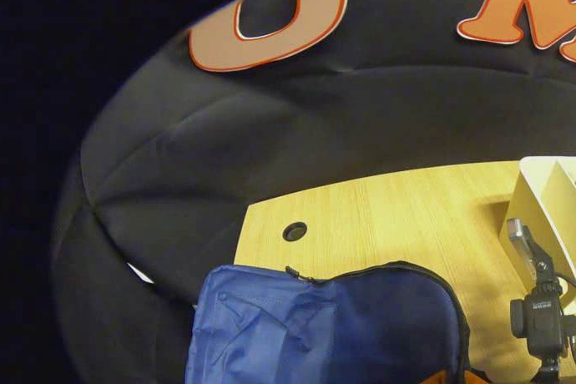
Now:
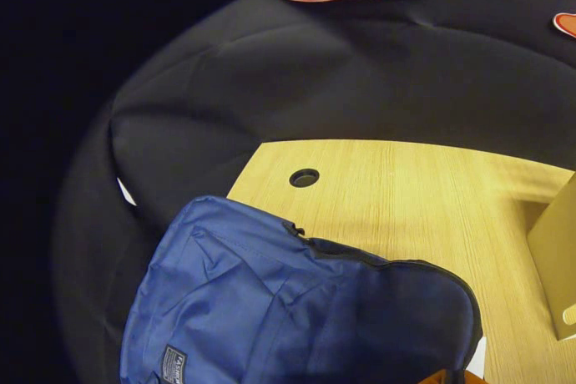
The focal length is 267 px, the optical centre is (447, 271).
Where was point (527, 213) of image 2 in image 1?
[495, 214]
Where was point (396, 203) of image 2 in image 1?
[377, 235]
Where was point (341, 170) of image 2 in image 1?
[323, 217]
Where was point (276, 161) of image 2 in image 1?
[266, 220]
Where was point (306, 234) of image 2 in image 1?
[304, 274]
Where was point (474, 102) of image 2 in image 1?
[418, 127]
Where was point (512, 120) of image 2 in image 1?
[459, 132]
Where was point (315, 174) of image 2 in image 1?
[302, 225]
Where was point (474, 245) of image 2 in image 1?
[452, 256]
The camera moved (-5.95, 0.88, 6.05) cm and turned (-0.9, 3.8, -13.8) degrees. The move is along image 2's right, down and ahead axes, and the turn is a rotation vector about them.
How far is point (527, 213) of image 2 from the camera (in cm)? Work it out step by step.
Same point in image 1: (495, 214)
Lens distortion: too large to triangulate
Estimated depth ≈ 51.2 cm
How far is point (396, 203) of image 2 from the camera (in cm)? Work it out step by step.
Same point in image 1: (377, 235)
Lens distortion: too large to triangulate
Estimated depth ≈ 43.3 cm
